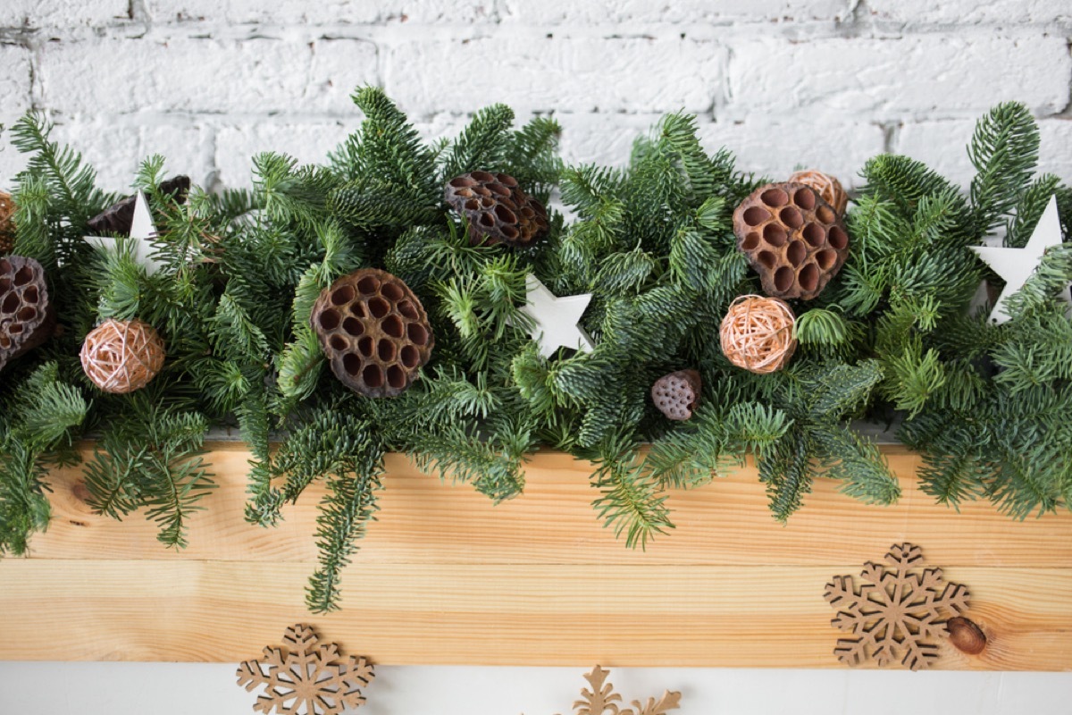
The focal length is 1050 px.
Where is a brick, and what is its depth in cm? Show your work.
Position in the image: (203, 76)
Edge pixels: (42, 76), (376, 73)
Size in pixels = √((376 - 42)² + (76 - 73)²) = 334 px
True size ≈ 29.3 cm
Distance = focal length × true size / size in pixels = 1050 × 29.3 / 334 = 92.1 cm
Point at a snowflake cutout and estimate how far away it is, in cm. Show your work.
Position in the image: (894, 610)
Edge pixels: (841, 629), (964, 585)
Size in pixels = √((964 - 841)² + (629 - 585)²) = 131 px
True size ≈ 9.8 cm
Distance = focal length × true size / size in pixels = 1050 × 9.8 / 131 = 78.5 cm
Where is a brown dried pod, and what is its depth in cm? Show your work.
Position in the image: (373, 332)
Edge pixels: (343, 275), (402, 391)
Size in pixels = √((402 - 343)² + (391 - 275)²) = 130 px
True size ≈ 8.2 cm
Distance = focal length × true size / size in pixels = 1050 × 8.2 / 130 = 66.2 cm
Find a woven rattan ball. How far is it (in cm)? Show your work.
Position in the image: (122, 355)
Edge pixels: (81, 364), (163, 348)
Size in pixels = √((163 - 81)² + (364 - 348)²) = 84 px
True size ≈ 5.4 cm
Distance = focal length × true size / size in pixels = 1050 × 5.4 / 84 = 67.5 cm
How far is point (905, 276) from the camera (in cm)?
70.2
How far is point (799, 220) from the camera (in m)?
0.696
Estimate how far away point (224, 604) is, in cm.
80.2
